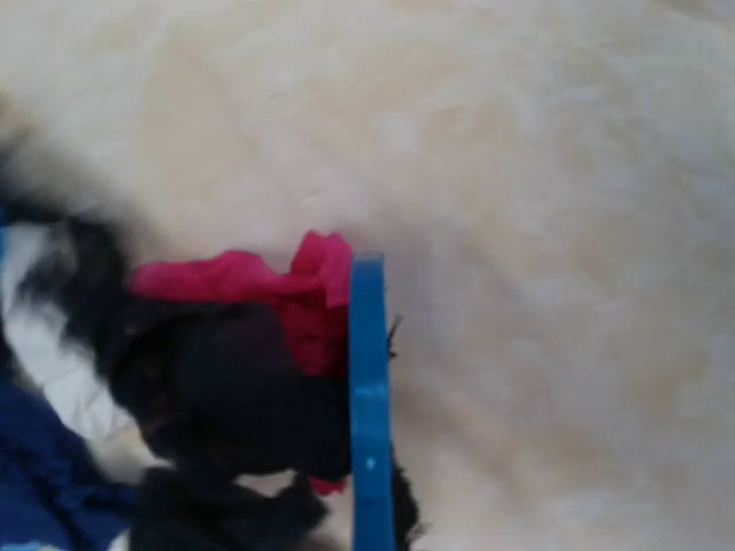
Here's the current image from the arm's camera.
<question>What is the depth value of the surface at (x=124, y=66)? Measure in centimeters. Number only.</question>
<answer>19.2</answer>
<question>depth from camera for the surface at (x=57, y=411)
Measure in centimeters. Number only.</question>
<answer>17.3</answer>
<question>For my depth test, please say which of the surface at (x=47, y=359) and the surface at (x=701, y=265) is the farther object.</question>
<answer>surface at (x=701, y=265)</answer>
<question>What distance is the surface at (x=114, y=328) from the camera at? Measure in centimeters. Number only.</question>
<answer>16.9</answer>
<question>How far is the surface at (x=57, y=411) to the surface at (x=701, y=265)? Measure in centimeters. Number only.</question>
<answer>24.6</answer>
